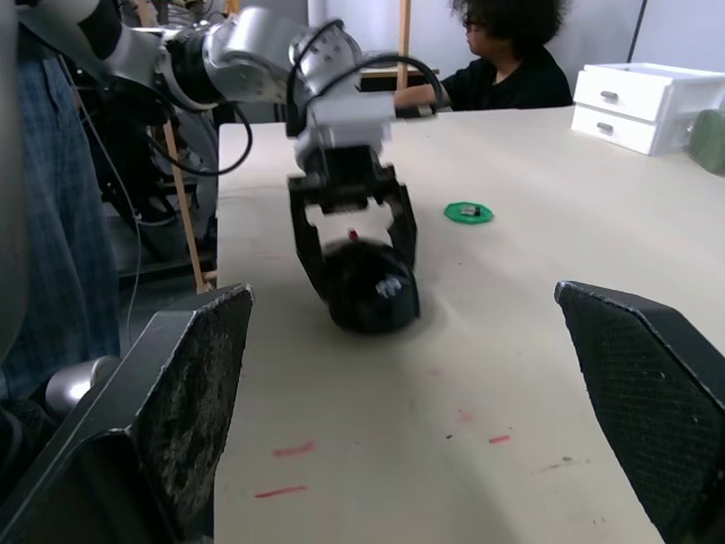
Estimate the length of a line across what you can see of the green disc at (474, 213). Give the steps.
Real span ≈ 4.8 cm
Opposite edges: (444, 213), (492, 213)
Span in the image = 492 − 444 = 48 px
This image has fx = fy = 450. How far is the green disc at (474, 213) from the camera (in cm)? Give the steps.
Distance from the camera = focal length × real span / span in the image = 450 × 4.8 / 48 = 45.0 cm
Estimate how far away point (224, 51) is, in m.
0.330
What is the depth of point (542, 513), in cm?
18.6
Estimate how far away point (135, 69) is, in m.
0.375
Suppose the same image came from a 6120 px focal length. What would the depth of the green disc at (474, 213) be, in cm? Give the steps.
Distance from the camera = focal length × real span / span in the image = 6120 × 4.8 / 48 = 612.0 cm
